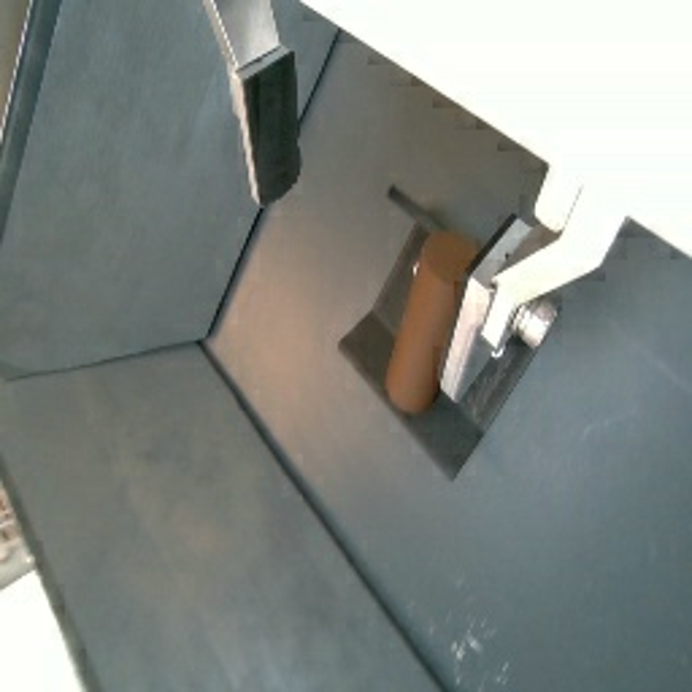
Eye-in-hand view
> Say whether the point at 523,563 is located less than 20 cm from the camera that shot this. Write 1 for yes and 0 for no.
0
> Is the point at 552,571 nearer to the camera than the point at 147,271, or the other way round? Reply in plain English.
The point at 147,271 and the point at 552,571 differ in depth, and the closer of them is the point at 552,571.
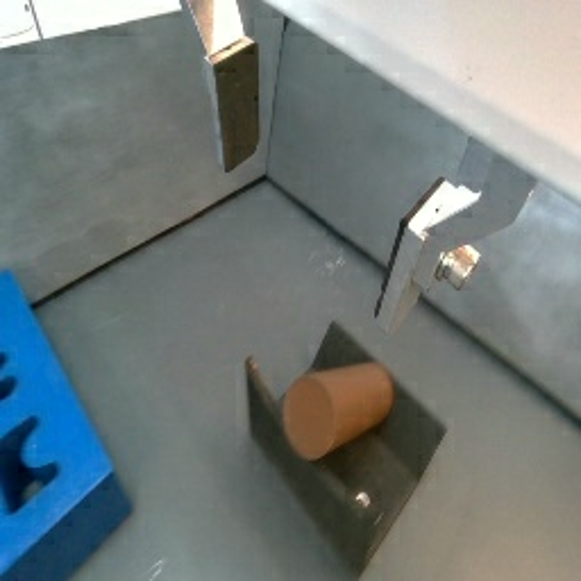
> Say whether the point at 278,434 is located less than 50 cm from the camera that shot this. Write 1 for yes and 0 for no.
1
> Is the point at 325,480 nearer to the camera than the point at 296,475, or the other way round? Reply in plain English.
The point at 296,475 and the point at 325,480 differ in depth, and the closer of them is the point at 325,480.
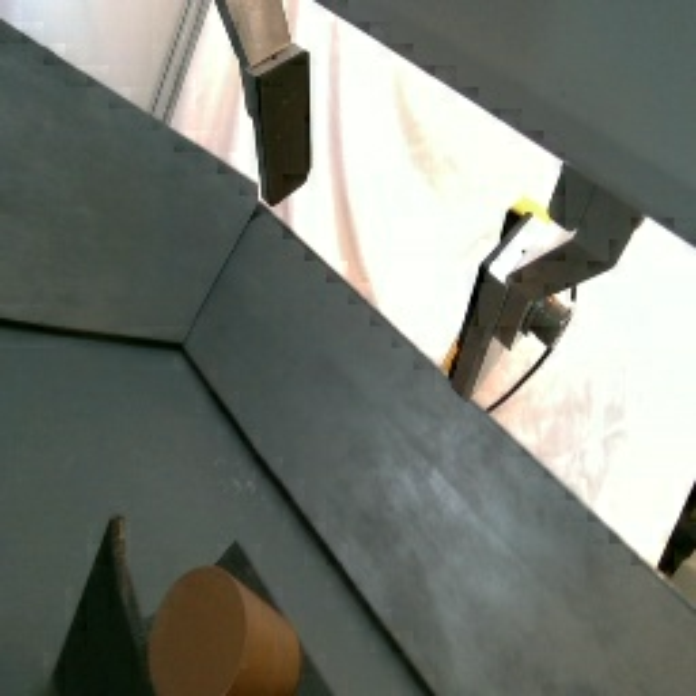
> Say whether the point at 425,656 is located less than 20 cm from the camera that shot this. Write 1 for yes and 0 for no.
0
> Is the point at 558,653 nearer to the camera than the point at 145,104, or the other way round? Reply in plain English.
The point at 145,104 and the point at 558,653 differ in depth, and the closer of them is the point at 558,653.
